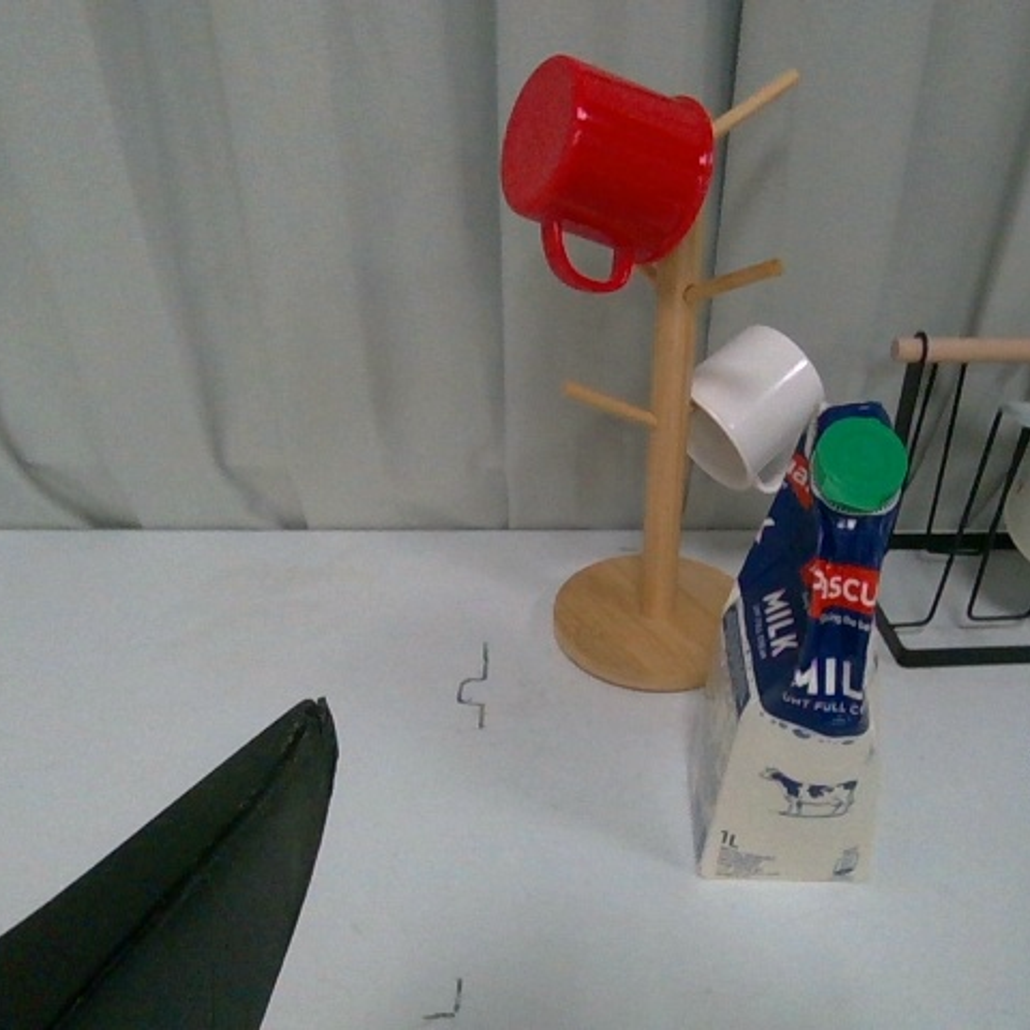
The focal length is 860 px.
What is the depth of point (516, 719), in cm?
46.0
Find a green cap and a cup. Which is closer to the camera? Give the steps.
Green cap: at (861, 455), depth ≈ 27.7 cm
Cup: at (608, 159), depth ≈ 34.0 cm
Depths: 27.7 < 34.0
Closer: green cap
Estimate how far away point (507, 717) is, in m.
0.46
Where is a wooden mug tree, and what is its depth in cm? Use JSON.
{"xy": [638, 616], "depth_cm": 51.7}
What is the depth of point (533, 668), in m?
0.50
